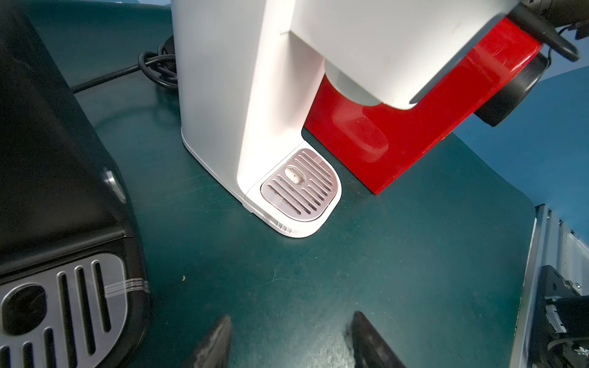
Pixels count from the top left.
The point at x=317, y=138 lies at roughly 303 mm from the camera.
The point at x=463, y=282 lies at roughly 268 mm from the camera.
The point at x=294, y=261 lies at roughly 209 mm from the camera.
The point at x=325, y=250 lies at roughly 226 mm from the camera.
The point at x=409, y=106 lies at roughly 119 mm from the camera.
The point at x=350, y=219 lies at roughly 256 mm from the camera.
